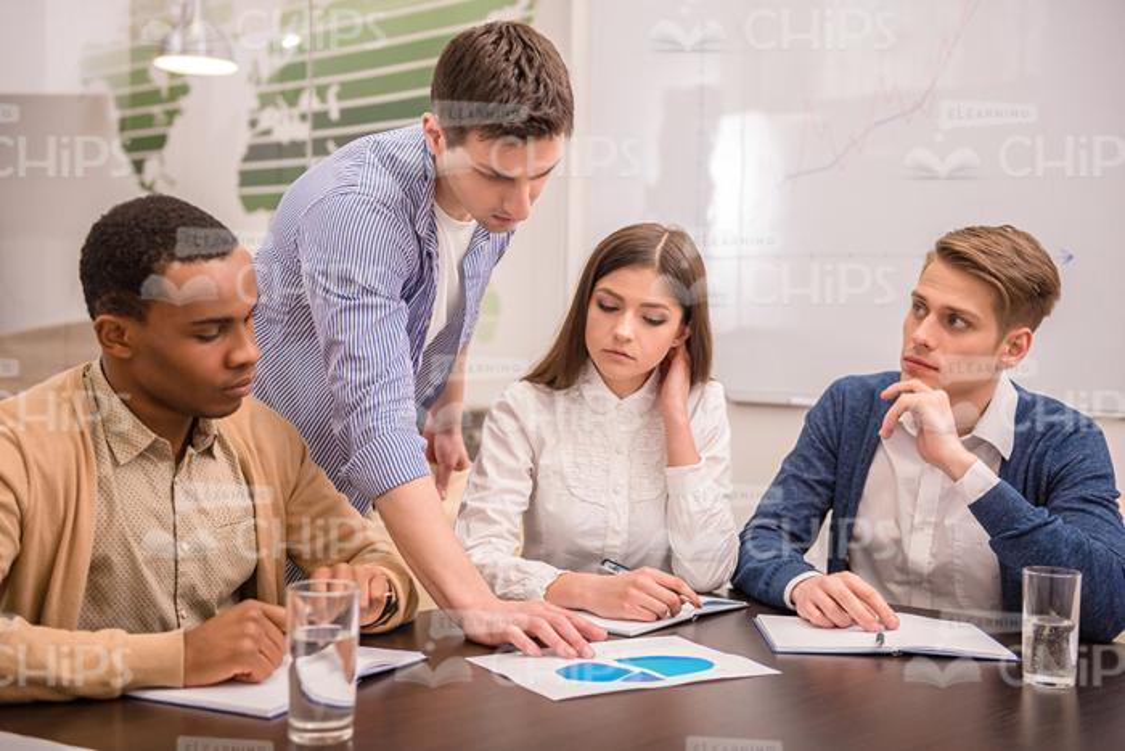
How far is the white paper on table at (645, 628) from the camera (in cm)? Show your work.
Endpoints: (595, 625), (747, 604)
Actual span: about 19.4 cm
Span in the image = sqrt((747 - 595)^2 + (625 - 604)^2) = 153 px
Focal length: about 1110 px
Distance = focal length * actual span / span in the image = 1110 * 19.4 / 153 = 140.7 cm
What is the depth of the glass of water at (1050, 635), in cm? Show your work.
Endpoints: (1052, 566), (1049, 688)
Actual span: about 13.3 cm
Span in the image = sqrt((1052 - 1049)^2 + (688 - 566)^2) = 122 px
Distance = focal length * actual span / span in the image = 1110 * 13.3 / 122 = 121.0 cm
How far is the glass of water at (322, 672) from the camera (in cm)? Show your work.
Endpoints: (322, 578), (322, 746)
Actual span: about 14.6 cm
Span in the image = 746 - 578 = 168 px
Distance = focal length * actual span / span in the image = 1110 * 14.6 / 168 = 96.5 cm
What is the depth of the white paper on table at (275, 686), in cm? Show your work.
Endpoints: (174, 704), (423, 654)
Actual span: about 23.7 cm
Span in the image = sqrt((423 - 174)^2 + (704 - 654)^2) = 254 px
Distance = focal length * actual span / span in the image = 1110 * 23.7 / 254 = 103.6 cm
